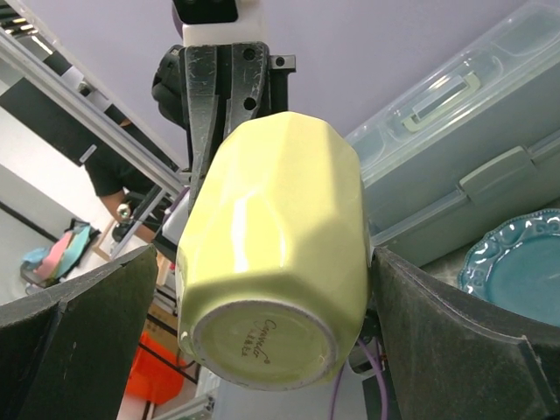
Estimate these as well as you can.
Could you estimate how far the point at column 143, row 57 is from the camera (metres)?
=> 0.726 m.
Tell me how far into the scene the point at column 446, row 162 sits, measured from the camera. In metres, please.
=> Its depth is about 0.538 m.
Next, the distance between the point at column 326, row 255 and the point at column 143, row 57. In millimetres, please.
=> My estimate is 735 mm.
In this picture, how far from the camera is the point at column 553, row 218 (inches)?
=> Its depth is about 19.9 in.
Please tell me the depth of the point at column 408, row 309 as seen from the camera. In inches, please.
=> It's 4.2 in away.
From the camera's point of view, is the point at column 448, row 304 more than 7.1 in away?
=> no
